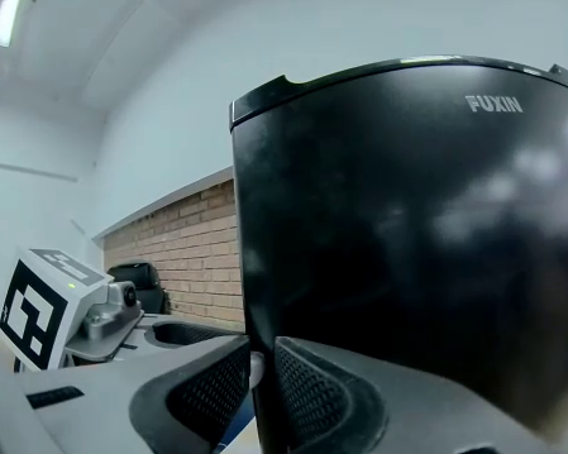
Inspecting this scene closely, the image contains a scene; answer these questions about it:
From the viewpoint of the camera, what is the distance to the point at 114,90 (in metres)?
1.532

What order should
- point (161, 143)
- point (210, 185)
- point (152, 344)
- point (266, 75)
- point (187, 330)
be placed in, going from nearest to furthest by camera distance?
point (152, 344), point (187, 330), point (266, 75), point (210, 185), point (161, 143)

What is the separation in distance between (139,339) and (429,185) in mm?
224

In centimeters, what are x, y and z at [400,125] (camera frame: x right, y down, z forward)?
(7.8, -6.8, 11.3)

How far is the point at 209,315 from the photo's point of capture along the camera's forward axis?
827mm

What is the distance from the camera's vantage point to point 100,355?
67 mm

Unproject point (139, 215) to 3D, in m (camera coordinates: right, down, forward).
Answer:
(-0.959, -0.092, 1.076)

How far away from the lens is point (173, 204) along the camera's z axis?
1041 millimetres

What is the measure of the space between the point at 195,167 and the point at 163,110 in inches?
25.14

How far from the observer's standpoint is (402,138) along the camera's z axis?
0.111 m

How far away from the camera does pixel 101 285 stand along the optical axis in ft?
0.354

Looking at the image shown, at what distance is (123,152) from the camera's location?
4.050ft

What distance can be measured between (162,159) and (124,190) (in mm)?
551

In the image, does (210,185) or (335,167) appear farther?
(210,185)

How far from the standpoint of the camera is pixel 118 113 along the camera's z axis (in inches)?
59.71

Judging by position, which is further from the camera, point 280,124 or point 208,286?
point 208,286

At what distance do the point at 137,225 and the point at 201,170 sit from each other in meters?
0.958

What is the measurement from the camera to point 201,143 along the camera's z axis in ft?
2.538

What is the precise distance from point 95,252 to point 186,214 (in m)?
1.731

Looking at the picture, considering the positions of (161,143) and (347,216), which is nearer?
(347,216)

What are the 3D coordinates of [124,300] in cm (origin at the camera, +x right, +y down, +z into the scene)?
(-13.0, 5.9, 11.9)

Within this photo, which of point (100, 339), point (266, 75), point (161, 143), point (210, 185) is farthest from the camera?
point (161, 143)

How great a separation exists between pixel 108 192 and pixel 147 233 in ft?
2.379
